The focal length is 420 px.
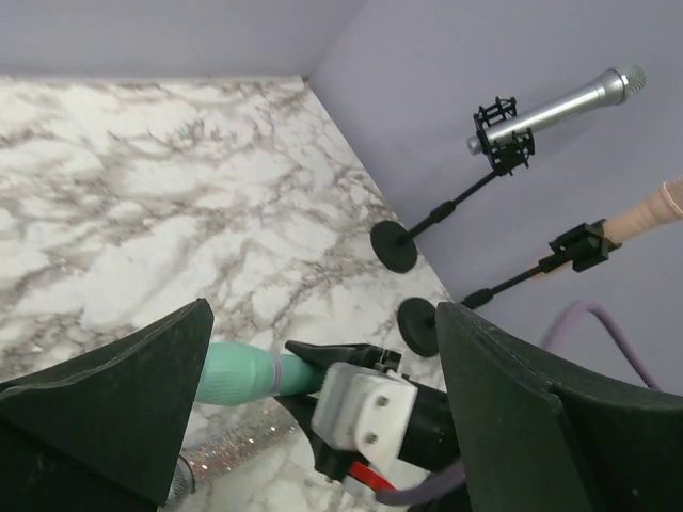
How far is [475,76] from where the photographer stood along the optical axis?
0.727 m

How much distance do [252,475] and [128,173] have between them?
392mm

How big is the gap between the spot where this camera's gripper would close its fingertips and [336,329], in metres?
0.477

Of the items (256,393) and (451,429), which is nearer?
(451,429)

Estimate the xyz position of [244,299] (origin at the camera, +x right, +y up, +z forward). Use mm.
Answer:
(-130, -50, 546)

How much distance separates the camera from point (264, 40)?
70.7cm

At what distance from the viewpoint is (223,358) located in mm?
293

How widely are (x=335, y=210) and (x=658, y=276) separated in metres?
0.542

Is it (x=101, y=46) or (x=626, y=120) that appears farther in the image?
(x=626, y=120)

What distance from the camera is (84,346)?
1.338ft

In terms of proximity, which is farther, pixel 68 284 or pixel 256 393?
pixel 68 284

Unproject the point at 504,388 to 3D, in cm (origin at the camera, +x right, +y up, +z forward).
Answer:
(3.5, -2.8, 9.0)

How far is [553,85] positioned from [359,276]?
17.31 inches

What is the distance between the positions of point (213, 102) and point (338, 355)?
538 mm

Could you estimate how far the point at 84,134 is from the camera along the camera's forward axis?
51.0 cm

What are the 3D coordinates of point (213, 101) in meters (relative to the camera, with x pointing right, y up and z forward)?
(-0.213, 0.261, 0.680)

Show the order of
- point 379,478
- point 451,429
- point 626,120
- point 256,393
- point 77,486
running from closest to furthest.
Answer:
point 77,486
point 379,478
point 451,429
point 256,393
point 626,120

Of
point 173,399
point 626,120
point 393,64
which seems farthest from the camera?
point 393,64

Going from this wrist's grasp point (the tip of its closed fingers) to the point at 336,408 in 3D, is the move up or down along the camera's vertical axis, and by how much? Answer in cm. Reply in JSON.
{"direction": "down", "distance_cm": 5.9}

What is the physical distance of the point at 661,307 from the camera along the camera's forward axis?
0.681m

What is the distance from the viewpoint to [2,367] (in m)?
0.361

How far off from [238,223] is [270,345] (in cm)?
18.1

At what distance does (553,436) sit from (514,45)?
29.87 inches

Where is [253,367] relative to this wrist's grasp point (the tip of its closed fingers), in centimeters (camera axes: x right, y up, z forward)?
(-6.1, -6.0, 15.8)

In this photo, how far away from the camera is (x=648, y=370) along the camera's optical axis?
72.3 cm

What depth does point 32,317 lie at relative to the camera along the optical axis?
392 millimetres

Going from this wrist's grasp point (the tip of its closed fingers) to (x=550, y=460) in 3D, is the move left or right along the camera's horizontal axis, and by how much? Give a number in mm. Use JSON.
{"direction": "right", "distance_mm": 42}
